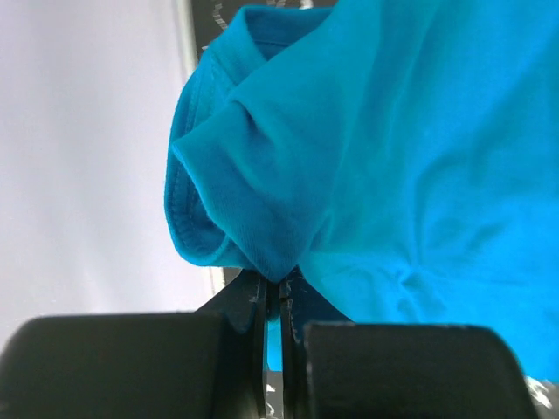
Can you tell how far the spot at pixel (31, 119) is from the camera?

It's 21.4 centimeters away.

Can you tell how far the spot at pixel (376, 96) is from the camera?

It's 14.4 centimeters away.

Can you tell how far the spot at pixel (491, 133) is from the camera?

It's 15.3 centimeters away.

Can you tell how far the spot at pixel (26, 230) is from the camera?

It's 22.9 centimeters away.

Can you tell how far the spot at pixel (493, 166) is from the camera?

It's 15.7 centimeters away.

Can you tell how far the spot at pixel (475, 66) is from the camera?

It's 14.4 centimeters away.

